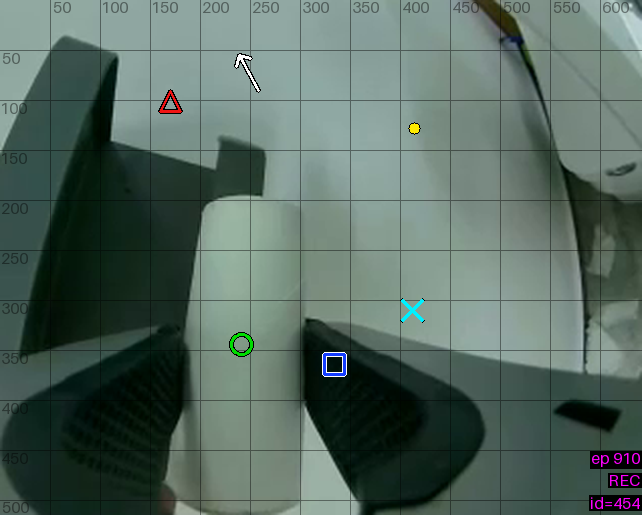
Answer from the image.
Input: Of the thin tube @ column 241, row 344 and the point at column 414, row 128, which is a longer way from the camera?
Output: point at column 414, row 128
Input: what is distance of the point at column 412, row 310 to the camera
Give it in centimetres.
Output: 26.7
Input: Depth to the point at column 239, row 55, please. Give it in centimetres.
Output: 17.5
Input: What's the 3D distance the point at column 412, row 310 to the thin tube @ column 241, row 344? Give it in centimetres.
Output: 20.0
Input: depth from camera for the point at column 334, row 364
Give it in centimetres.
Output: 9.2
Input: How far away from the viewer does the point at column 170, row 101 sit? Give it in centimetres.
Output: 15.2
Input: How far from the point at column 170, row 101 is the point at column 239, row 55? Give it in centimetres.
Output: 6.4
